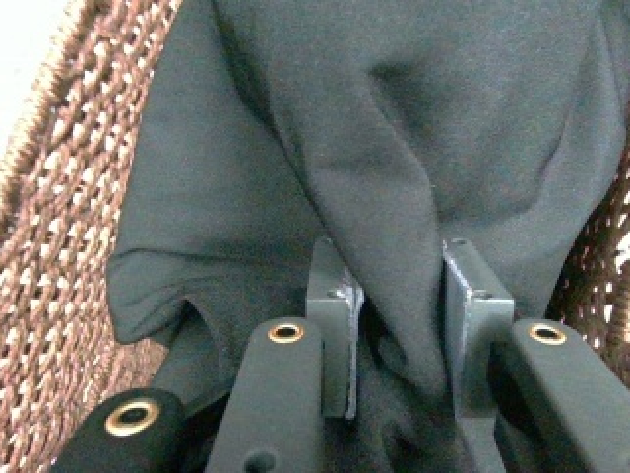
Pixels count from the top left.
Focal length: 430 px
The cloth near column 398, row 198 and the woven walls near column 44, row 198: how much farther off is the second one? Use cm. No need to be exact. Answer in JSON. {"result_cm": 11}
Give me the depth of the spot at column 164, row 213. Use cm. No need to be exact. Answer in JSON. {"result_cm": 13}
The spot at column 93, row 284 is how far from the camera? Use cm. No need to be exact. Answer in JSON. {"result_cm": 24}
